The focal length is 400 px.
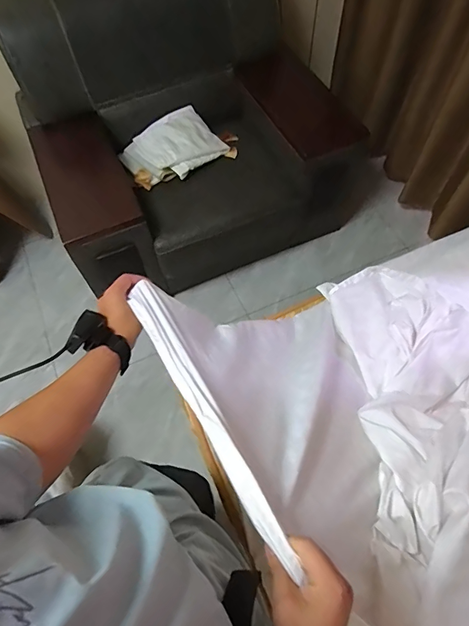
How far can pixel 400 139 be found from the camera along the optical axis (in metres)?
1.718

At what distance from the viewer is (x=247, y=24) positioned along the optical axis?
58.58 inches

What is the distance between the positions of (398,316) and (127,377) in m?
1.021

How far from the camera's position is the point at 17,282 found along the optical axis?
1.694m

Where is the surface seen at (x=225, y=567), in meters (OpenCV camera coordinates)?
(-0.009, 0.256, 0.407)

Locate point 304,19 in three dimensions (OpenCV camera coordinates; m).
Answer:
(0.338, -1.413, 1.945)

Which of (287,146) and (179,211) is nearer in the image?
(287,146)

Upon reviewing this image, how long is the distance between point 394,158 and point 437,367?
1.176 meters

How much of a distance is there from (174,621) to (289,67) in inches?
95.64

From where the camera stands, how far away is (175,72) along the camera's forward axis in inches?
61.20

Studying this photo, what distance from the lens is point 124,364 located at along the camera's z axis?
23.75 inches

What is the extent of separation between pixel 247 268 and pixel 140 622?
5.163 ft

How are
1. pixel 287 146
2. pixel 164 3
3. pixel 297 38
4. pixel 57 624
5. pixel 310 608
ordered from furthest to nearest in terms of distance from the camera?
pixel 297 38
pixel 164 3
pixel 287 146
pixel 310 608
pixel 57 624

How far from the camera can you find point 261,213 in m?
1.436

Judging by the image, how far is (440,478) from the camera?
688 mm

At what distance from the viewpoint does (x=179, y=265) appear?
4.895ft

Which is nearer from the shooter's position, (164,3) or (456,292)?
(456,292)

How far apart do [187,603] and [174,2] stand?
176.5 centimetres

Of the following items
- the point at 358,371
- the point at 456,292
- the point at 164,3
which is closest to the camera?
the point at 358,371

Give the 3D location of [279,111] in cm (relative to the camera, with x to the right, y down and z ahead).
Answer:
(26.4, -117.6, 236.1)

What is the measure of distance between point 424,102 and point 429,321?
3.262 feet

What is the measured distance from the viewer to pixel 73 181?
1643 mm

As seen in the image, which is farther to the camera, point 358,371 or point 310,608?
point 358,371
